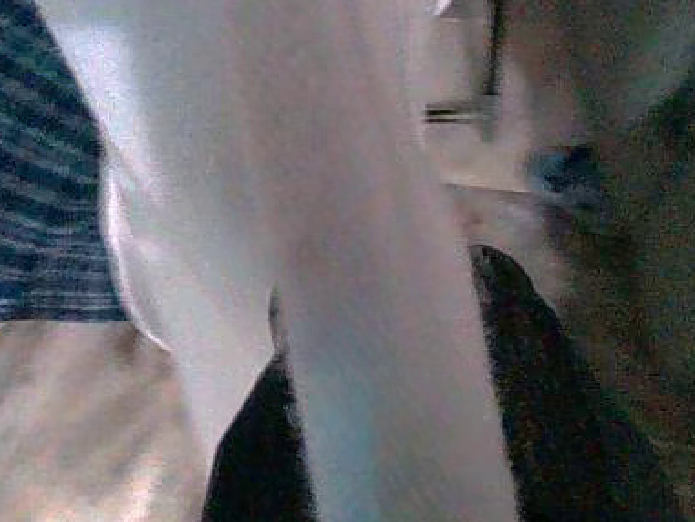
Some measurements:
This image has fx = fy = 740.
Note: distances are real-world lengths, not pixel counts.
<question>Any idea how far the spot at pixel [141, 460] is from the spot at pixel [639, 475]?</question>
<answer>Estimated: 30.3 in.</answer>
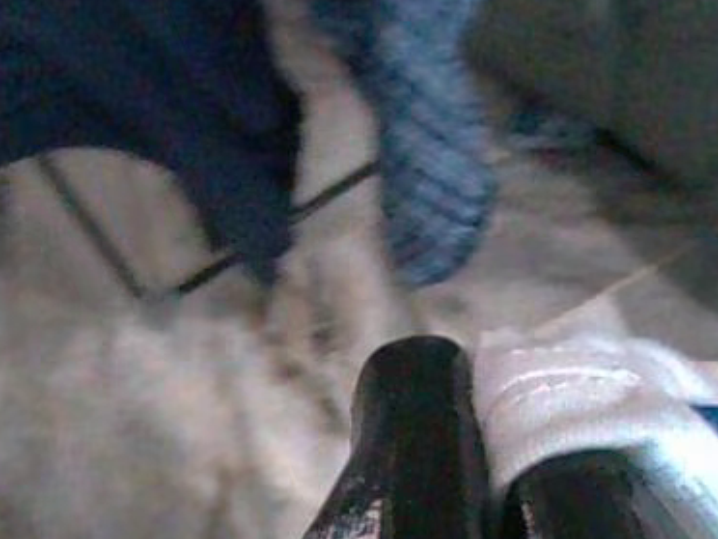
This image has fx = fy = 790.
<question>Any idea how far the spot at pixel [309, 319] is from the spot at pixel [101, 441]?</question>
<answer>Estimated: 11.3 in.</answer>
